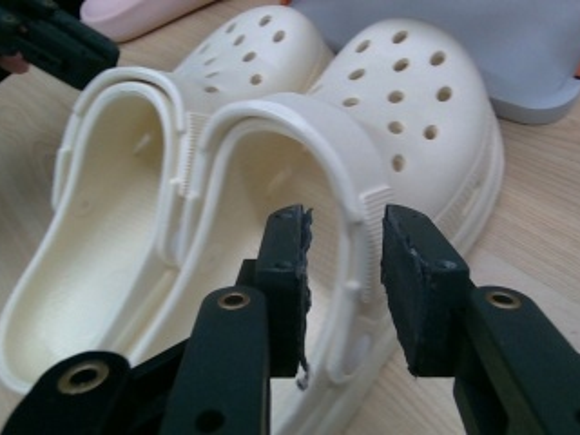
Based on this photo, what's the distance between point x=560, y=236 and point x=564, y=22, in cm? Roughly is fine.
Approximately 14 centimetres.
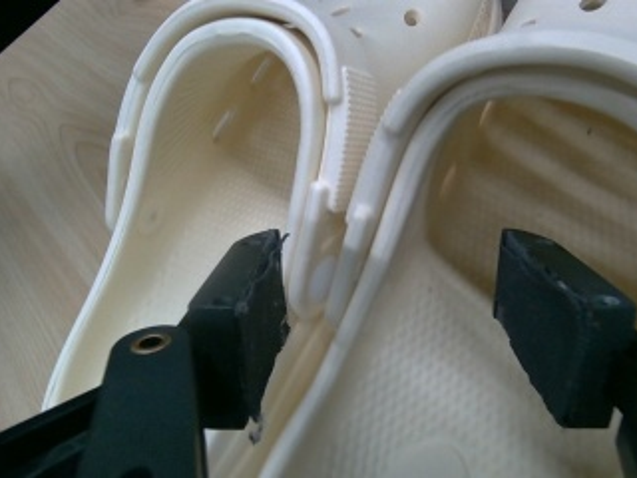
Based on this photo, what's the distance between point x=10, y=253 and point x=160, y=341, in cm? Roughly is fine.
Approximately 26 centimetres.
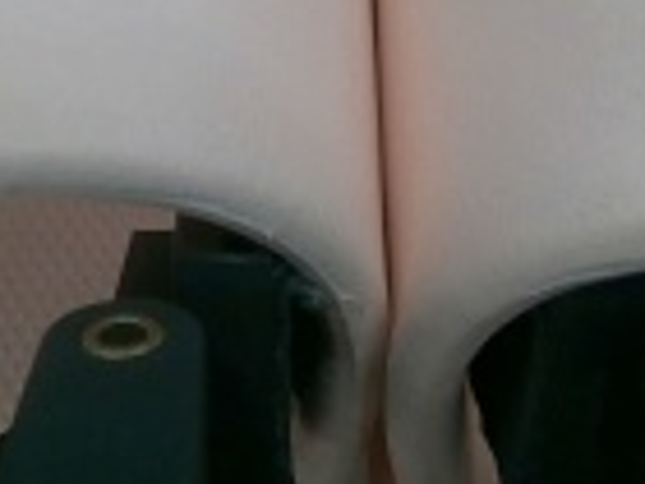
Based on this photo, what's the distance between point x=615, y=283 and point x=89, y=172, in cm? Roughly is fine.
Approximately 4 centimetres.
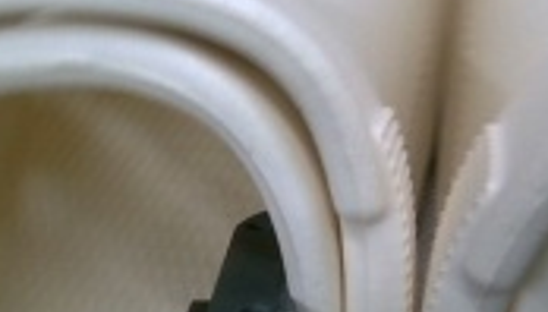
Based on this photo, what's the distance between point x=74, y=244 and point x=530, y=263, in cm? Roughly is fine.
Approximately 14 centimetres.
